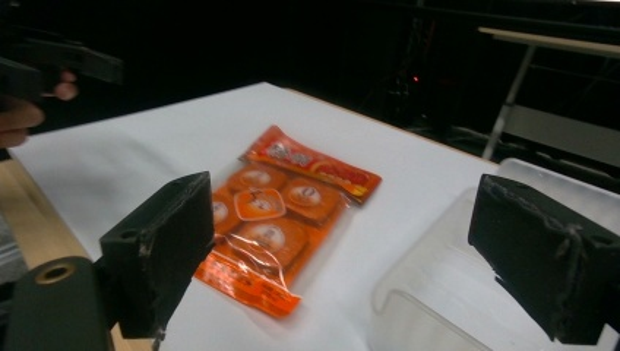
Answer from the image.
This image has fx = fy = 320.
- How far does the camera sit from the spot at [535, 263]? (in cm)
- Approximately 7.1 cm
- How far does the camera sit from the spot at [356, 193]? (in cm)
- Approximately 39.2 cm
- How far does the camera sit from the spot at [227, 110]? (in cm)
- Approximately 62.3 cm
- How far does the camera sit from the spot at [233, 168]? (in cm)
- Approximately 42.9 cm
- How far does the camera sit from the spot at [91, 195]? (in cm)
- Approximately 37.2 cm
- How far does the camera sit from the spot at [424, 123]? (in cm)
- Approximately 226.3 cm
